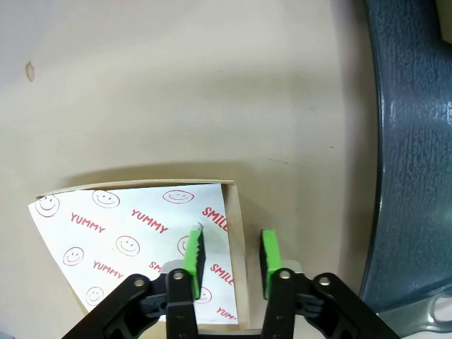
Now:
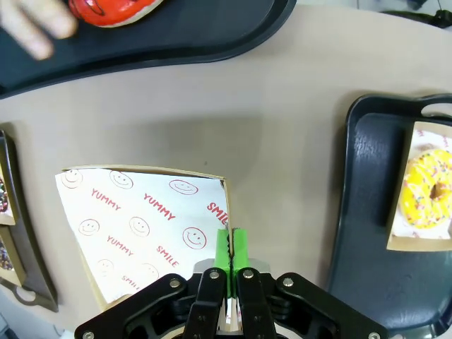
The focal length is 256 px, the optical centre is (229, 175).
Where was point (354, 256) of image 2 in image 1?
[412, 92]
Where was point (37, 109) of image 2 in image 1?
out of view
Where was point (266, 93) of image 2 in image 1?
out of view
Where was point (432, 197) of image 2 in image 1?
out of view
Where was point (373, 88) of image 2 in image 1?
out of view
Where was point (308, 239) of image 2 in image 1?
[314, 51]
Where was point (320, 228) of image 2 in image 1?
[334, 26]
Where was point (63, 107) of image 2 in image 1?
out of view
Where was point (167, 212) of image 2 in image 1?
moved
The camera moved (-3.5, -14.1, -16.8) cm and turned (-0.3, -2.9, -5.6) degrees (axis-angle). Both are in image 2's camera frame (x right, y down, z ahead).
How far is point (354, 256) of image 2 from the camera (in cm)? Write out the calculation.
Match in image 1: (412, 92)
Lens distortion: too large to triangulate
Estimated depth ~ 28.5 cm
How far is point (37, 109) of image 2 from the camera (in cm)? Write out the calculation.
Match in image 1: out of view, so can't triangulate
Estimated depth ~ 29.8 cm
